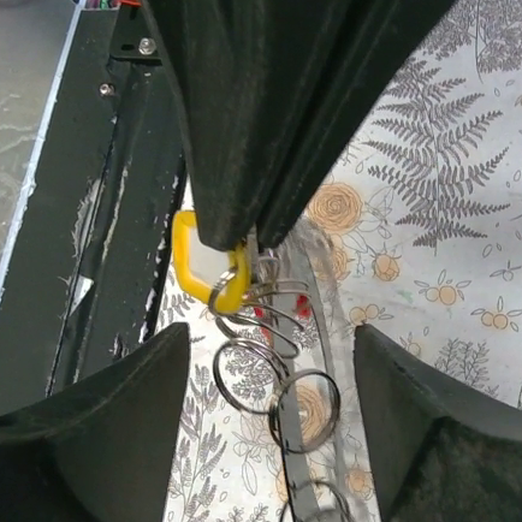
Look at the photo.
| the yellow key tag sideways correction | 0.016 meters to the left |
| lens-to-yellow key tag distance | 0.107 meters |
